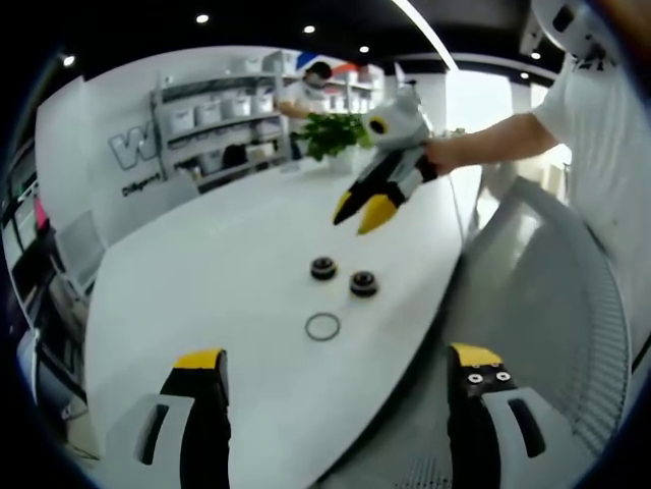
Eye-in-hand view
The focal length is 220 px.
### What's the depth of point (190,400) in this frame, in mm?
Along the camera's viewing axis, point (190,400) is 52 mm out.

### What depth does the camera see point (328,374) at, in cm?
The range from the camera to point (328,374) is 20.8 cm.

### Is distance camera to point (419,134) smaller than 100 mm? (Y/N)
N

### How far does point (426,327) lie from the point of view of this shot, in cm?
Point (426,327) appears at a camera distance of 24.4 cm.

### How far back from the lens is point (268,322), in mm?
The estimated depth of point (268,322) from the camera is 277 mm.

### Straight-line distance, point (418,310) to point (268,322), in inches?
The 3D distance between point (418,310) and point (268,322) comes to 8.1 in.

